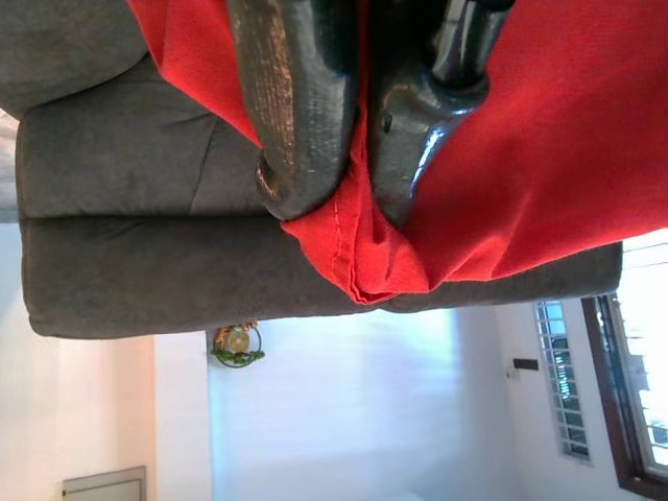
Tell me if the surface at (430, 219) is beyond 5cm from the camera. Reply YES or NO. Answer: YES
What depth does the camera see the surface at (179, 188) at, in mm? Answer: 761
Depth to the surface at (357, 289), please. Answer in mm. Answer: 82
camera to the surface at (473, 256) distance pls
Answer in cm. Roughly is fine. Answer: 10
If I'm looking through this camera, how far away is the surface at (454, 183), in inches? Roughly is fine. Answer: 4
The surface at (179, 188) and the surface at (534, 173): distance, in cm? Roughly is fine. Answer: 75
